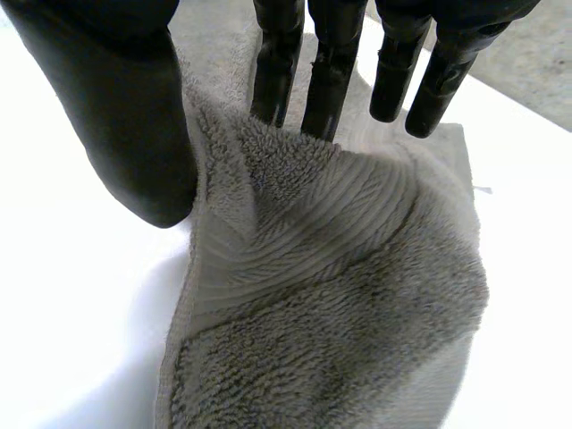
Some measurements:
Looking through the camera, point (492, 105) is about 55.4cm away.
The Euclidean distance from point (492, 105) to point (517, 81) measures 9.6cm.
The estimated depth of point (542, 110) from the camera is 58.3cm.
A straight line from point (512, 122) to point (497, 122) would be 3.5cm long.
